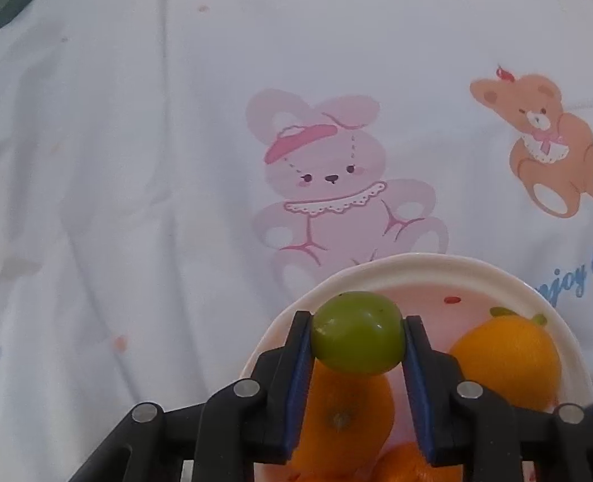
Estimate the camera's range to point (467, 63). Roughly is fine. Reply in plain English. About 231 millimetres from the camera.
Distance of point (495, 9) from the lens? Roughly is fine. Reply in plain English. The depth is 257 millimetres.
Compute the depth of point (449, 103) in camera coordinates. Roughly is fine. Reply in plain English. Maybe 218 millimetres.
Check whether the distance from the camera to point (501, 38) is below 400 millimetres. Yes
Estimate depth: point (218, 62). Roughly is fine. Reply in plain English. Roughly 249 millimetres.
Which sits in front relative to the camera, point (126, 330) or point (472, 75)? Reply in plain English. That's point (126, 330).
how far is it point (501, 38) to point (472, 75)
Roughly is fine. Reply in plain English. Roughly 78 millimetres.
